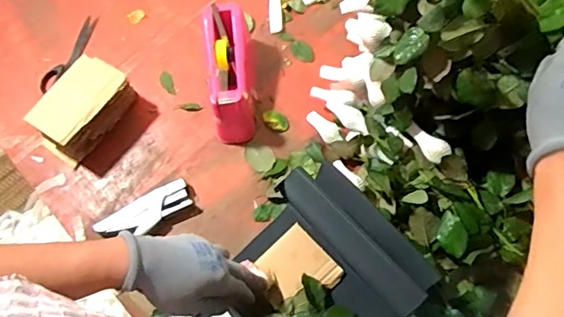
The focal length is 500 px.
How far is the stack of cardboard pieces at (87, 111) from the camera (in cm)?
80.2
